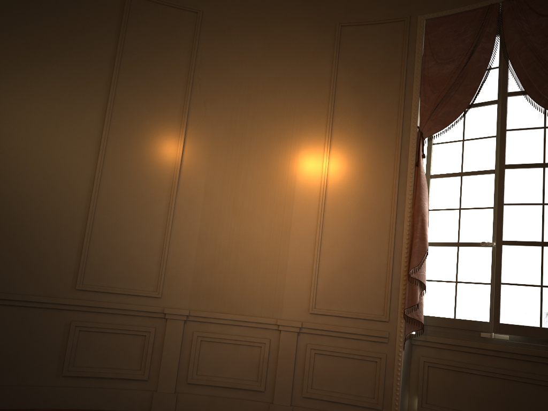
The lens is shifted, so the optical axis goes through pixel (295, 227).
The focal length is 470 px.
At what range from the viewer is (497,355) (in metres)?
3.68

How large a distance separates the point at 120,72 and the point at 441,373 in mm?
3887

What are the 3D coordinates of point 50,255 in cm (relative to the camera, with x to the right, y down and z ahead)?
(-206, 24, 398)

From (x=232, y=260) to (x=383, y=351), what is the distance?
155cm

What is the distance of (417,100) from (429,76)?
0.24 m

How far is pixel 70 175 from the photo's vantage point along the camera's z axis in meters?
4.10

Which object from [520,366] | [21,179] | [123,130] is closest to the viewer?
[520,366]

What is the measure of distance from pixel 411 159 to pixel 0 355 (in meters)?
3.74

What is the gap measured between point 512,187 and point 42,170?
153 inches

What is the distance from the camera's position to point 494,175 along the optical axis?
13.1 ft

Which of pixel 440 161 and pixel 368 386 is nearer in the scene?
pixel 368 386

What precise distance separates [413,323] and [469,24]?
8.64 feet

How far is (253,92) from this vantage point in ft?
15.1

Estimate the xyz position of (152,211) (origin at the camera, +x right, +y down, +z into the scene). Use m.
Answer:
(-1.30, -0.14, 4.31)

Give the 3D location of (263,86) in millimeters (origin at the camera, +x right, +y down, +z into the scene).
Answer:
(-314, -1365, 4612)

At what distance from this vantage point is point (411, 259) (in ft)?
12.6

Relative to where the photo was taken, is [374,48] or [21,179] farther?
[374,48]

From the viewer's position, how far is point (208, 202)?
174 inches

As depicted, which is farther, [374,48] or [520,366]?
[374,48]

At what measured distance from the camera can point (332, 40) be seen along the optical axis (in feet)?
15.2

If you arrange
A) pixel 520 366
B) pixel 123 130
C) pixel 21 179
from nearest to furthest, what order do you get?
pixel 520 366 < pixel 21 179 < pixel 123 130

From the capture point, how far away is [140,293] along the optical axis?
4.18 meters

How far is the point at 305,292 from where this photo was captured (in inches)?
167
